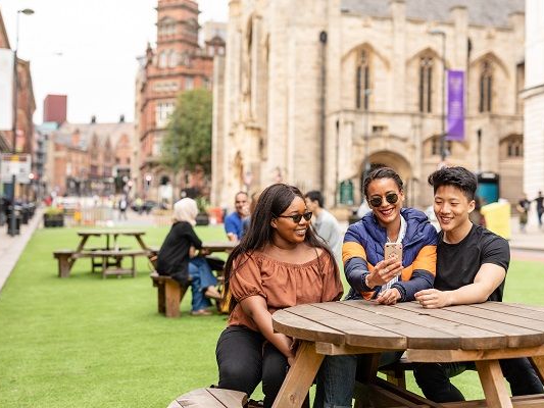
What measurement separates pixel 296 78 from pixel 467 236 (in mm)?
48386

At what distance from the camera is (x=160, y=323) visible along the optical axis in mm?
9010

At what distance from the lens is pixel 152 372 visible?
642cm

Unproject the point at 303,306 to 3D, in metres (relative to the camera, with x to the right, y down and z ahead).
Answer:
(0.18, 0.57, 4.14)

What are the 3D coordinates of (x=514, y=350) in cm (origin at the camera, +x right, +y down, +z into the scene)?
(111, 67, 345)

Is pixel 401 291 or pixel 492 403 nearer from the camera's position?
pixel 492 403

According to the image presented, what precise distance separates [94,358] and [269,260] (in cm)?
325

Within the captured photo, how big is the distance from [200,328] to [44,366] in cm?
231

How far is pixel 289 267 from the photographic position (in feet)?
14.6

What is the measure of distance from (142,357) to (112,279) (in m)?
7.26

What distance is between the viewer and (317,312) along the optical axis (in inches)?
154

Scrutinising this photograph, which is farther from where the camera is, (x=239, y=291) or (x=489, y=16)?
(x=489, y=16)

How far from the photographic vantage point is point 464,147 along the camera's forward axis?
177 ft

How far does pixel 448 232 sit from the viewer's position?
448 cm

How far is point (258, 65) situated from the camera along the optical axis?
5790 centimetres

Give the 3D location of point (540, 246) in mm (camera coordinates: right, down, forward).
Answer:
(7986, 1260, 22390)

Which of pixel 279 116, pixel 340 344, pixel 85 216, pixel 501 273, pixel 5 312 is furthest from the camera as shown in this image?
pixel 279 116

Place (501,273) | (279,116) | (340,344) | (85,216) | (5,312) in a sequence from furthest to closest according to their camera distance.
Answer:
(279,116)
(85,216)
(5,312)
(501,273)
(340,344)

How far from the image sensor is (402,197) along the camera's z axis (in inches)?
181

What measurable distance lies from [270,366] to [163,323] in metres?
5.02

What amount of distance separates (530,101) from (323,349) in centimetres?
3497

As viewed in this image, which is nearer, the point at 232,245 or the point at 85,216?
the point at 232,245

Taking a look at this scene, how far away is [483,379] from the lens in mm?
3653
